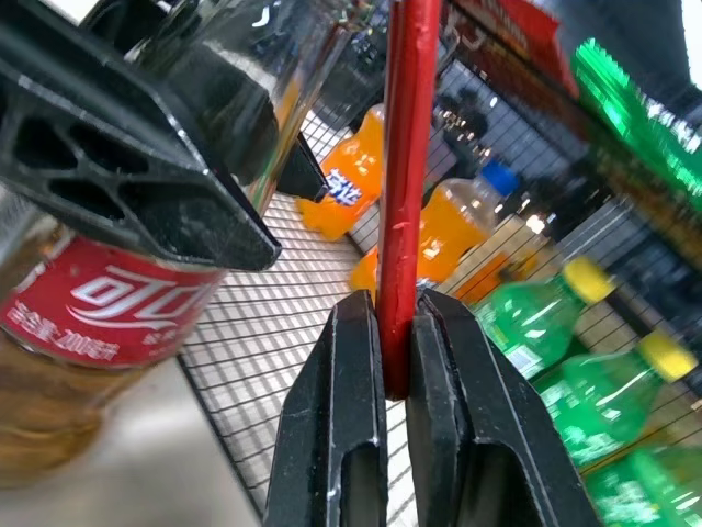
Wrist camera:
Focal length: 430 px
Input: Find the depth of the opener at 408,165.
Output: 0.076 meters from the camera.
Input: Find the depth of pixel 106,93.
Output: 0.062 meters from the camera.
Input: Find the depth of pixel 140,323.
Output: 0.103 meters from the camera.
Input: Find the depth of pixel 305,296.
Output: 0.331 meters from the camera.
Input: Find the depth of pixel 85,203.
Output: 0.071 meters from the camera.
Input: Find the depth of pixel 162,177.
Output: 0.067 meters from the camera.
